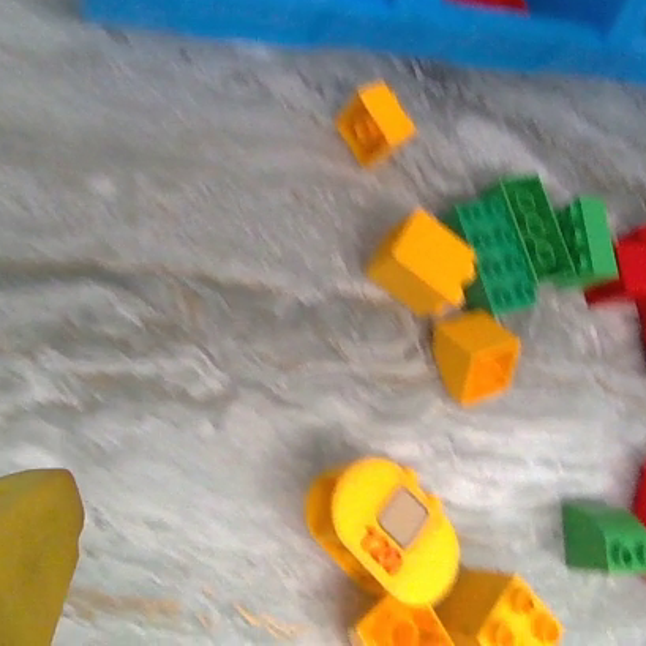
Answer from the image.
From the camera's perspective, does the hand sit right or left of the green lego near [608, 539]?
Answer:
Left
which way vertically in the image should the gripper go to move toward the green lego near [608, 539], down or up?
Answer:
Down
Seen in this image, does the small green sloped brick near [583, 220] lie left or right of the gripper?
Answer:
Right
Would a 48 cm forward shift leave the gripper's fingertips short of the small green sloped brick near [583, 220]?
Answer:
No
